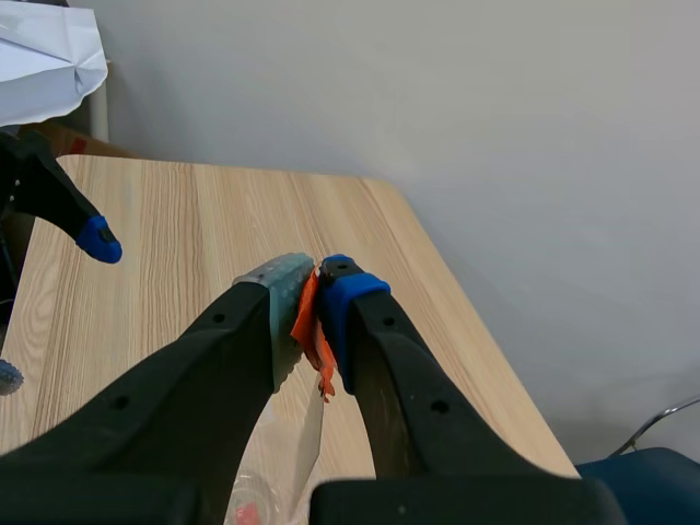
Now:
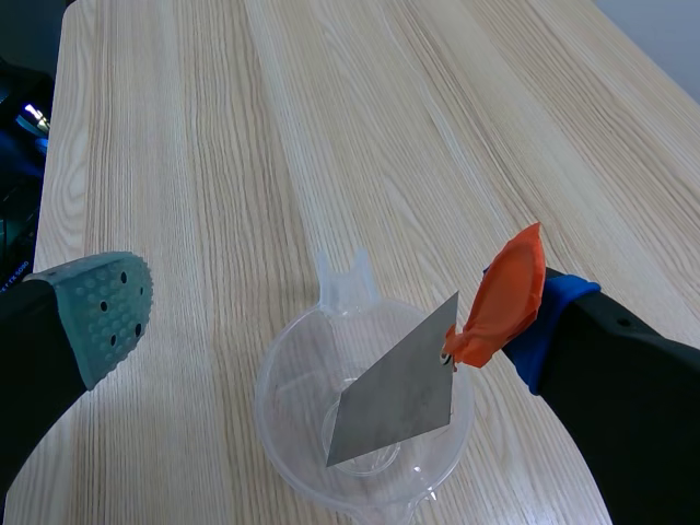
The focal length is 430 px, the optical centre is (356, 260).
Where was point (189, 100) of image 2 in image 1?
[145, 254]
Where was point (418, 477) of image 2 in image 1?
out of view
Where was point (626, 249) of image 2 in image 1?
hidden
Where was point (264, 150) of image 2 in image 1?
[197, 303]
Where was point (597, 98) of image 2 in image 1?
[422, 301]
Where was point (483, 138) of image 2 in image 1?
hidden
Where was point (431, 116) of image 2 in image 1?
hidden
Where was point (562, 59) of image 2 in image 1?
[405, 270]
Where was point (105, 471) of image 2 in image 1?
out of view
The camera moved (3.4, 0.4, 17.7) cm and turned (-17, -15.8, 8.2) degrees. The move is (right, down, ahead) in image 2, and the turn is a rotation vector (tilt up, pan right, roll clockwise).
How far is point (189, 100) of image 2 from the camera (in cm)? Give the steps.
Same point in image 1: (145, 254)
Lens distortion: small
Corrected for the turn = (145, 254) rotated by (17, 15.8, -8.2) degrees = (265, 149)
Disparity in x = 265 − 189 = 76 px
Pixels from centre = 265 − 356 = -91 px
Depth = (focal length × move right − pixels from centre × move ahead) ÷ disparity = (430 × 3.4 − (-91) × 17.7) ÷ 76 = (1462 − (-1610.7)) ÷ 76 = 3072.7 ÷ 76 = 40.4 cm
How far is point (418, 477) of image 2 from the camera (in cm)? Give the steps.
Same point in image 1: out of view, so can't triangulate
Estimated depth ≈ 24.3 cm
